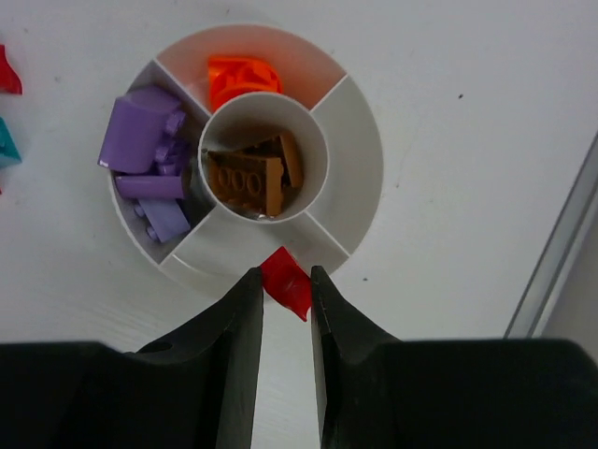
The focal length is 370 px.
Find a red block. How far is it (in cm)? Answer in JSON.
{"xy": [285, 281], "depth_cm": 14.2}
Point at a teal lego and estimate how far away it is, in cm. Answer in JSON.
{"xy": [9, 154], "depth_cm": 23.4}
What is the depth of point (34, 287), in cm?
25.2
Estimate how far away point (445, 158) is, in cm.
33.6
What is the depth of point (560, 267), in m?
0.401
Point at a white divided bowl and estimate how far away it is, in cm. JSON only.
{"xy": [322, 108], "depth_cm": 21.3}
